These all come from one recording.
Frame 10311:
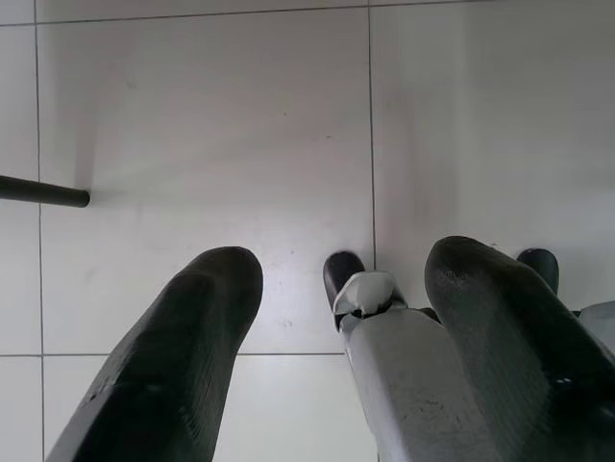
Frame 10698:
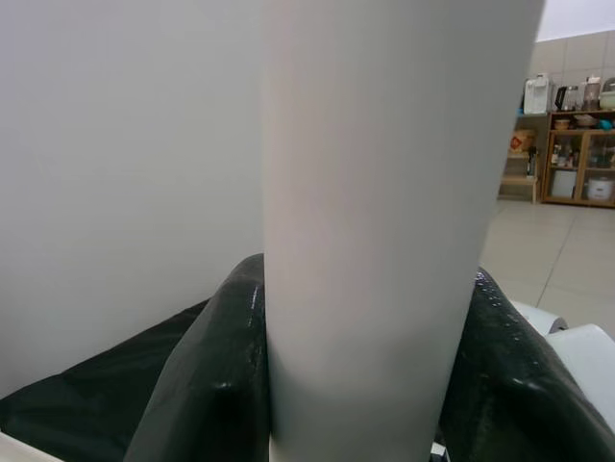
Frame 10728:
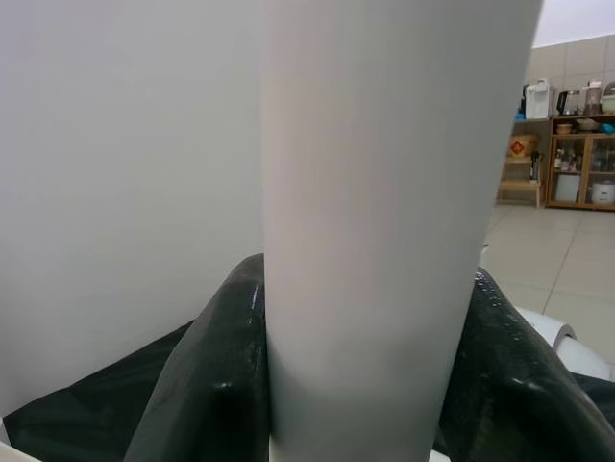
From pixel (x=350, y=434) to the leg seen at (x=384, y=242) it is 33 millimetres.
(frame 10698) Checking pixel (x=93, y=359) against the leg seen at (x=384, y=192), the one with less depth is the leg seen at (x=384, y=192).
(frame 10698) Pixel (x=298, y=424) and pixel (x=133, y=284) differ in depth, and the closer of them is pixel (x=298, y=424).
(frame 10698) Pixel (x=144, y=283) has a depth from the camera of 646 millimetres.
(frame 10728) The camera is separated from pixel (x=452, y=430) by 65 millimetres.
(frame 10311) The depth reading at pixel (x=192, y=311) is 66 millimetres.
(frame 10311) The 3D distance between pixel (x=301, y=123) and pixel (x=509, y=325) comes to 604 millimetres.
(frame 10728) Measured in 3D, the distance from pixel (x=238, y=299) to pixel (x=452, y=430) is 42 millimetres.
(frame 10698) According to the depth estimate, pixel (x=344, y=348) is 57 millimetres from the camera.
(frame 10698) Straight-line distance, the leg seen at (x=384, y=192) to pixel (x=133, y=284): 659 millimetres.
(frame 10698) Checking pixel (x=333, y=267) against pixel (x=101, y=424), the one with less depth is pixel (x=333, y=267).
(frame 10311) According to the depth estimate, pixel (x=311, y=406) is 645 millimetres from the camera.
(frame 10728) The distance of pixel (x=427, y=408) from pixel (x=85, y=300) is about 624 millimetres.
